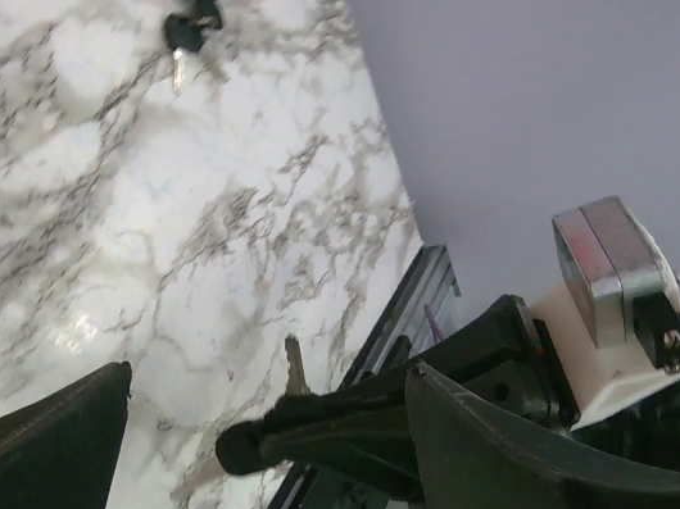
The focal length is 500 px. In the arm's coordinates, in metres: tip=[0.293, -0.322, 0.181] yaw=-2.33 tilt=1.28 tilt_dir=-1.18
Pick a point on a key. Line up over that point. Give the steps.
Key: pixel (184, 37)
Going straight down, the gripper lands at: (7, 390)
Gap right in the image ≈ 0.085 m
Gap up in the image ≈ 0.245 m
Image right, in the arm's axes = (cos(yaw), sin(yaw)) = (cos(-2.33), sin(-2.33)) = (-0.688, -0.725)
Image up, in the arm's axes = (-sin(yaw), cos(yaw)) = (0.725, -0.688)
Move = gap right × image right + gap up × image up = 0.085 × (-0.688, -0.725) + 0.245 × (0.725, -0.688) = (0.119, -0.230) m
Target = tip + move = (0.293, -0.322) + (0.119, -0.230) = (0.412, -0.552) m
Length of the move = √(0.119² + (-0.230)²) = 0.259 m
Lined up before the move (within 0.02 m)? 0.259 ≥ 0.02, so no
